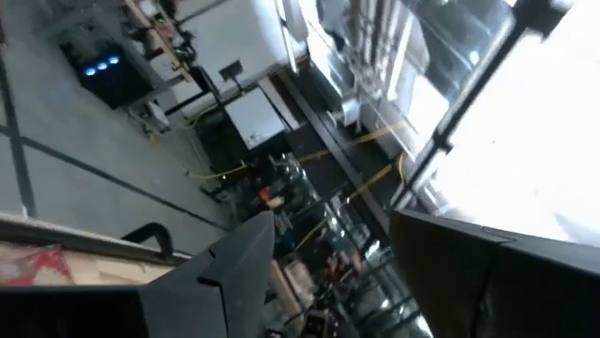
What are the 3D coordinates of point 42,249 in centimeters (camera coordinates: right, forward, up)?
(-38.5, 44.4, -11.5)

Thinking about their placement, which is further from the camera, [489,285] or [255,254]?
[255,254]

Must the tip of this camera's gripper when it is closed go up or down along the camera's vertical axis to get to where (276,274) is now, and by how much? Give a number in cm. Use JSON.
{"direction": "down", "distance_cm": 59.2}

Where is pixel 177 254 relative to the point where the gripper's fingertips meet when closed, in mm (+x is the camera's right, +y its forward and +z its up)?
(-330, 664, -193)

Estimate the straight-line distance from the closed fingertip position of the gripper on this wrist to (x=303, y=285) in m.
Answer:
1.870

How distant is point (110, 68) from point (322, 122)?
2575 millimetres

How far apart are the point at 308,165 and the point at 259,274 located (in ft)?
12.604

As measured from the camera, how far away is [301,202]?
3659 millimetres

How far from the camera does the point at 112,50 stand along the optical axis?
123.03 inches

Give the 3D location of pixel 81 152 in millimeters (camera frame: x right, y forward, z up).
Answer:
(-1687, 2287, 146)

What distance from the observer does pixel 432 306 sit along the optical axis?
0.076 metres

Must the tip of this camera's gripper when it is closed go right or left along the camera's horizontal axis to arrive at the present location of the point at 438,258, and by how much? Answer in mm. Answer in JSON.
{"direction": "right", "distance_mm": 23}

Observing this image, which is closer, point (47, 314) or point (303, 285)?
point (47, 314)

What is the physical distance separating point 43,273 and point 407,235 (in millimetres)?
524

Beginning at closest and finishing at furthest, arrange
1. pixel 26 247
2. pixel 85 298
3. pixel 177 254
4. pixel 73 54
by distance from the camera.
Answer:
pixel 85 298, pixel 26 247, pixel 177 254, pixel 73 54

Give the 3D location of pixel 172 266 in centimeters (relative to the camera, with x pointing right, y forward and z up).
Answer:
(-32.4, 74.9, -23.4)

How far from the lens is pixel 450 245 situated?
0.071m

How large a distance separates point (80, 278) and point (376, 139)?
3893mm

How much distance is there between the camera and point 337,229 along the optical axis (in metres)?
3.398

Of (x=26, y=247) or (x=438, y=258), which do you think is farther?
(x=26, y=247)

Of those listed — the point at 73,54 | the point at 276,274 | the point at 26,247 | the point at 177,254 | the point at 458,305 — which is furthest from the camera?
the point at 73,54

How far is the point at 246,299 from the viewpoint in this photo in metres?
0.073

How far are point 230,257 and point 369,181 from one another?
3.748m

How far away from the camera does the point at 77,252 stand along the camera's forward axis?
0.508 m

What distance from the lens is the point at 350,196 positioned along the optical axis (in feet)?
11.892

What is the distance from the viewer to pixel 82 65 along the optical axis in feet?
9.918
